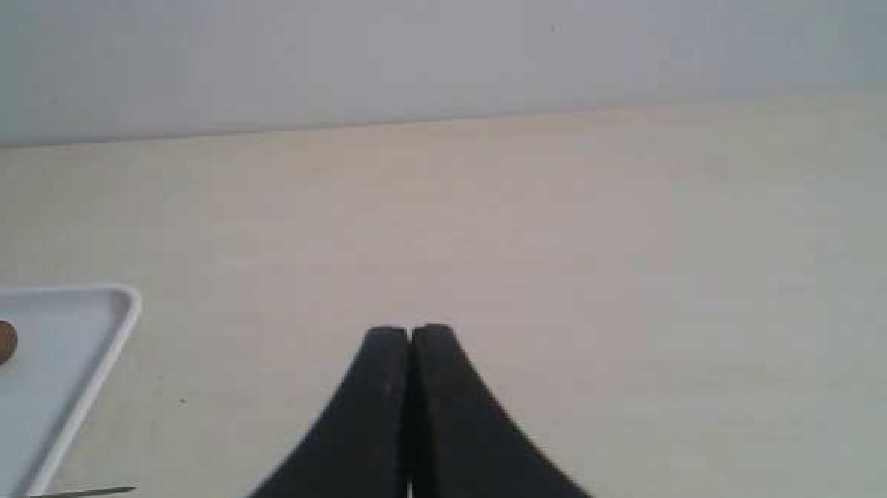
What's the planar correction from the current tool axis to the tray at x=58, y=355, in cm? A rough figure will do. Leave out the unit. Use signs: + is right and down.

(-20, 18)

